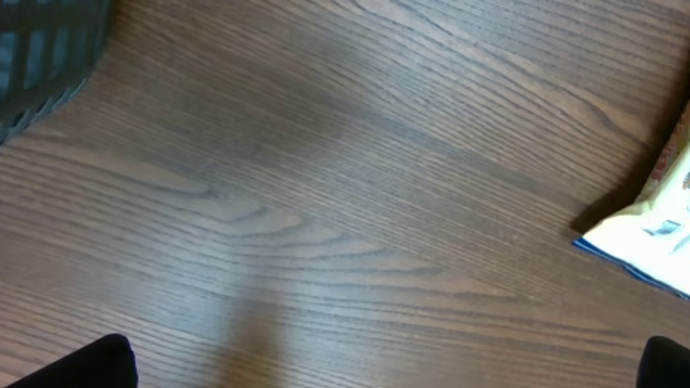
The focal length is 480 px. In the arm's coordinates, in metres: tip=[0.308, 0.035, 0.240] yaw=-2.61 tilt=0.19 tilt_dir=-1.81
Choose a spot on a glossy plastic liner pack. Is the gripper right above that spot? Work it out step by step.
Glossy plastic liner pack: pixel (672, 235)
Where the gripper would land: (331, 126)
Offset right in the picture ≈ 0.254 m
Offset up in the picture ≈ -0.082 m
Picture right, in the arm's axes = (cos(yaw), sin(yaw)) = (cos(-2.61), sin(-2.61)) = (-0.862, -0.507)
Picture up, in the arm's axes = (-sin(yaw), cos(yaw)) = (0.507, -0.862)
Move = offset right · picture right + offset up · picture up = 0.254 · (-0.862, -0.507) + (-0.082) · (0.507, -0.862) = (-0.261, -0.058) m
Goal = tip + move = (0.308, 0.035) + (-0.261, -0.058) = (0.047, -0.023) m
Length of the move = √((-0.261)² + (-0.058)²) = 0.267 m
Lined up (within 0.02 m)? 0.267 ≥ 0.02, so no
